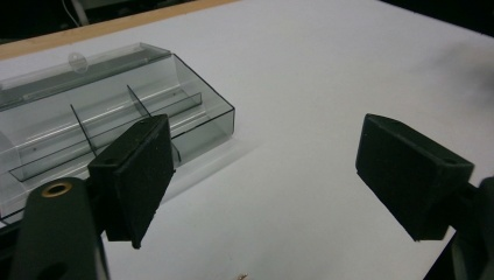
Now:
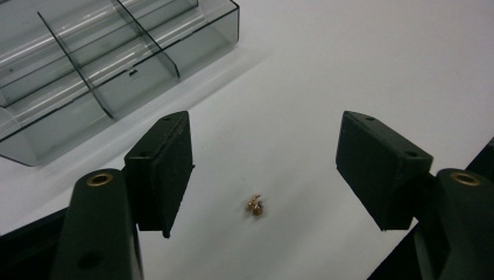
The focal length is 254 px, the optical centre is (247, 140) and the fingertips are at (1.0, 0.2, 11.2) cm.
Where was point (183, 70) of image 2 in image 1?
[184, 156]
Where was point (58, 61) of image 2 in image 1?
[79, 144]
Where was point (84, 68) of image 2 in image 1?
[99, 150]
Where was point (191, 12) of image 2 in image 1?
[195, 108]
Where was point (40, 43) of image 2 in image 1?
[66, 128]
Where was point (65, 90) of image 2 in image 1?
[79, 168]
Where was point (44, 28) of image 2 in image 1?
[72, 116]
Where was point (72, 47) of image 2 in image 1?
[92, 132]
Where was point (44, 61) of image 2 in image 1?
[67, 143]
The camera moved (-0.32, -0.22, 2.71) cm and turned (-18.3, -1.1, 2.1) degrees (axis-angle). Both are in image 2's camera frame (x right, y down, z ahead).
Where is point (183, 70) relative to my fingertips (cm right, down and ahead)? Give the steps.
Same point in image 1: (184, 156)
Lens distortion: small
Without the rotation = (184, 156) rotated by (18.3, 1.1, -2.1) degrees = (186, 76)
Parallax in y = 76 - 70 = 6 px, too small to triangulate
Estimated depth ≈ 20.5 cm
Right of the camera = (x - centre x) · depth / focal length = (183 - 247) · 20.5 / 254 = -5.2 cm
Down from the camera = (y - centre y) · depth / focal length = (70 - 140) · 20.5 / 254 = -5.6 cm
From the fingertips = (right, down, depth) - fingertips = (-5.2, -5.6, 20.5) - (1.0, 0.2, 11.2) = (-6.2, -5.8, 9.3) cm
If I closed now, would that point be between the fingertips? no
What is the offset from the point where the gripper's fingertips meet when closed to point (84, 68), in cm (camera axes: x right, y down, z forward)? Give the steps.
Same point in image 1: (99, 150)
Lens distortion: small
Without the rotation = (99, 150) rotated by (18.3, 1.1, -2.1) degrees = (99, 73)
Parallax in x = 99 - 84 = 15 px
Pixels from centre = 99 - 247 = -148 px
Depth = (focal length · move right - pixels from centre · move ahead) / parallax = (254 · (-0.32) - (-148) · 2.71) / 15 = (-81.28 - (-401.08)) / 15 = 319.8 / 15 = 21.3 cm
Right of the camera = (x - centre x) · depth / focal length = (84 - 247) · 21.3 / 254 = -13.7 cm
Down from the camera = (y - centre y) · depth / focal length = (68 - 140) · 21.3 / 254 = -6.0 cm
From the fingertips = (right, down, depth) - fingertips = (-13.7, -6.0, 21.3) - (1.0, 0.2, 11.2) = (-14.7, -6.2, 10.1) cm
If I closed now, would that point be between the fingertips? no
